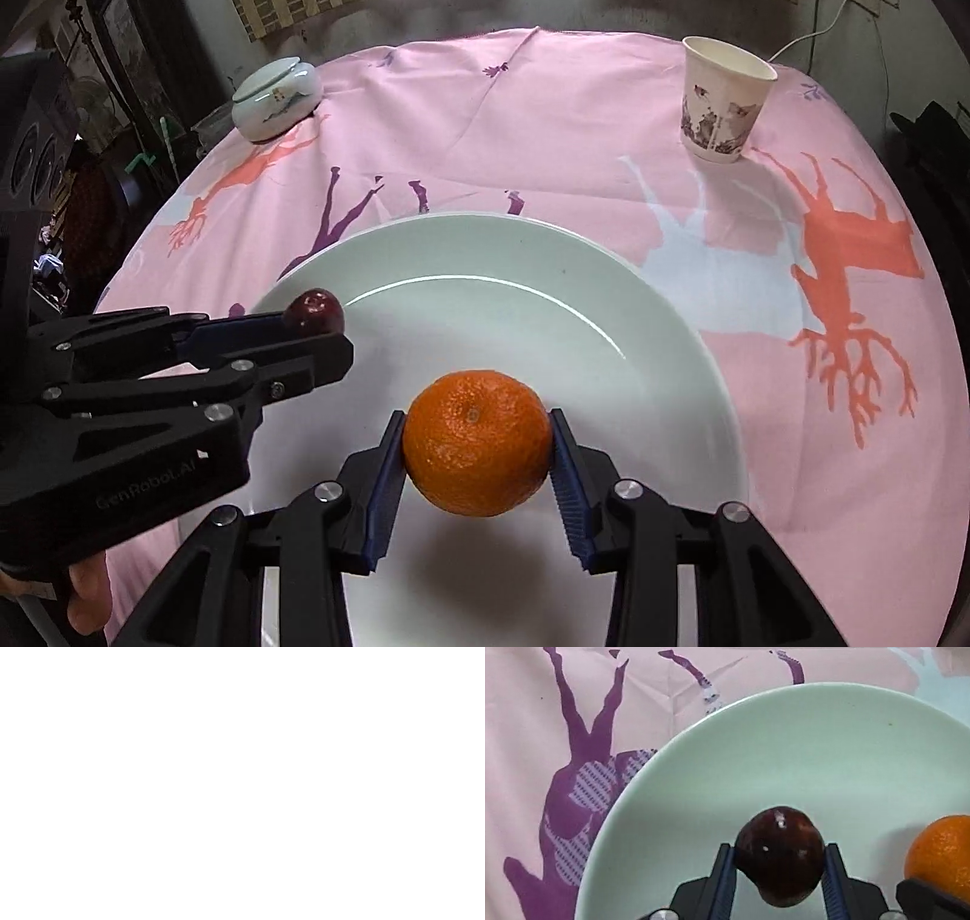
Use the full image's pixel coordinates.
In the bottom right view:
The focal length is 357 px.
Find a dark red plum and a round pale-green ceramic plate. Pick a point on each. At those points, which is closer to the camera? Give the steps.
Dark red plum: pixel (780, 861), depth ≈ 10.8 cm
Round pale-green ceramic plate: pixel (835, 754), depth ≈ 18.5 cm
Comparison: 10.8 < 18.5
Answer: dark red plum
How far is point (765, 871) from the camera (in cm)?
10.9
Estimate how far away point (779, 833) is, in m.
0.11
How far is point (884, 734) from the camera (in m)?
0.19
